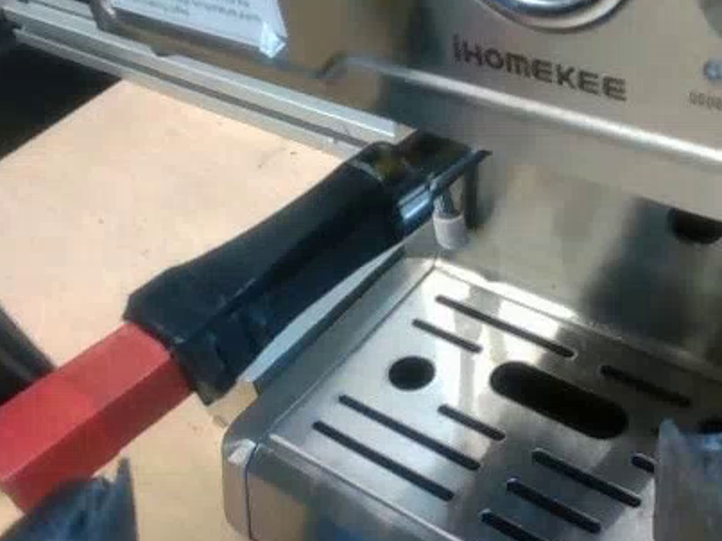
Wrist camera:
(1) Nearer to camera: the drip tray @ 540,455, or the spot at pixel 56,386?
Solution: Of the two, the drip tray @ 540,455 and the spot at pixel 56,386, the one nearest the camera is the spot at pixel 56,386.
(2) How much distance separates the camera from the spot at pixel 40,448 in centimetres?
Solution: The range from the camera to the spot at pixel 40,448 is 24.5 centimetres.
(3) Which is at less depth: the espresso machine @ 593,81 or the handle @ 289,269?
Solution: Between the espresso machine @ 593,81 and the handle @ 289,269, the one more in the foreground is the espresso machine.
